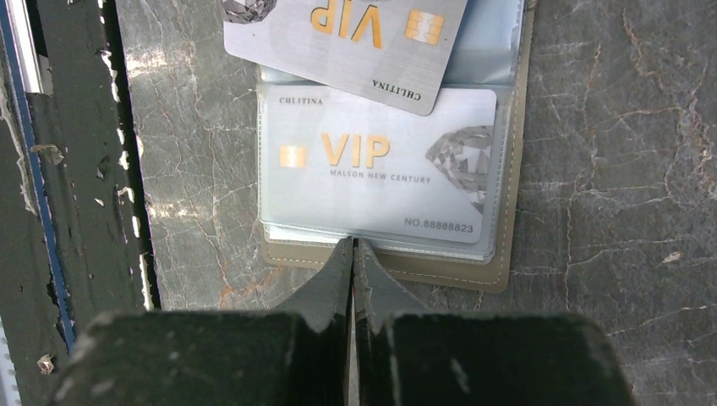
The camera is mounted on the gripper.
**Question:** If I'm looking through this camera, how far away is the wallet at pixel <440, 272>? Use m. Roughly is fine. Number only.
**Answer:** 0.14

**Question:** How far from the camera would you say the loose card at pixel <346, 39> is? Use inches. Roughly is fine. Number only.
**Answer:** 5

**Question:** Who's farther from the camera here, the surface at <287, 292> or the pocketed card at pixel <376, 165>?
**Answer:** surface at <287, 292>

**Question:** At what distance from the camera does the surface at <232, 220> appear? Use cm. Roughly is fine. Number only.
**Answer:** 17

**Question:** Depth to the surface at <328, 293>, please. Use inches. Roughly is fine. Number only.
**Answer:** 3

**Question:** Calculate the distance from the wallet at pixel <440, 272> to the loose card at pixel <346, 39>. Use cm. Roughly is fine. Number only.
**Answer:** 9

